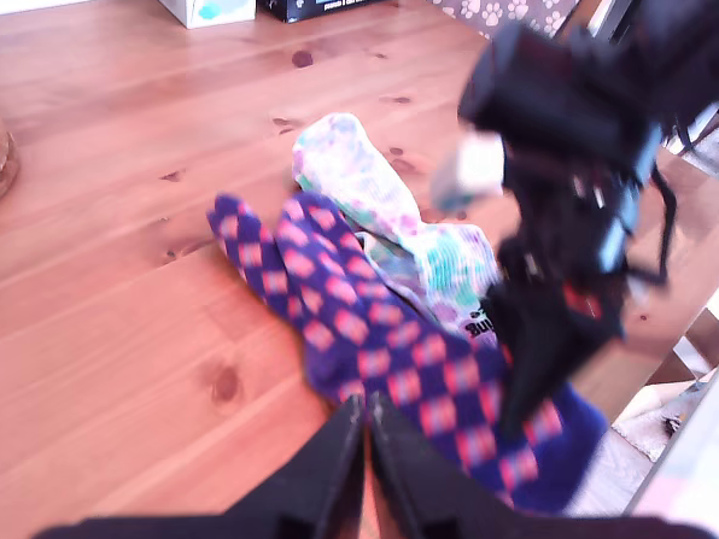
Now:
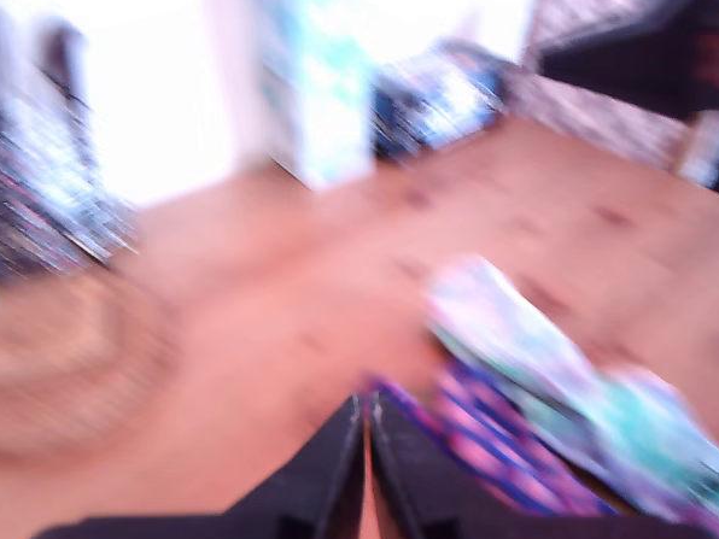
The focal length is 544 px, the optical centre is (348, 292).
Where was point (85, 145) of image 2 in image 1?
out of view
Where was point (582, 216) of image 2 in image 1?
[452, 95]
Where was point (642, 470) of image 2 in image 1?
[451, 303]
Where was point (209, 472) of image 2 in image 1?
[51, 281]
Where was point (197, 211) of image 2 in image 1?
[54, 29]
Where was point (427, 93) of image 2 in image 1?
out of view
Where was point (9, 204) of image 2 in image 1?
out of view
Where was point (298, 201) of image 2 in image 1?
[172, 36]
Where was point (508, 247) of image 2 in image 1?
[379, 114]
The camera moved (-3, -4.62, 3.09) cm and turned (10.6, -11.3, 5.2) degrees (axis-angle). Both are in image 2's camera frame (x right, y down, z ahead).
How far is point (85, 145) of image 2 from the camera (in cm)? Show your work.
Match in image 1: out of view, so can't triangulate
Depth ≈ 58.1 cm
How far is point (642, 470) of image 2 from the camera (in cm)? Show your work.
Match in image 1: (451, 303)
Lens distortion: small
Corrected for the turn = (451, 303) rotated by (-10.6, 11.3, -5.2) degrees = (577, 394)
Shift in y = 394 - 470 = -76 px
Pixels from centre = 394 - 292 = 102 px
Depth = (focal length × move down - pixels from centre × move ahead) / shift = (544 × (-4.62) - 102 × 3.09) / (-76) = (-2513.28 - 315.18) / (-76) = -2828.46 / (-76) = 37.2 cm
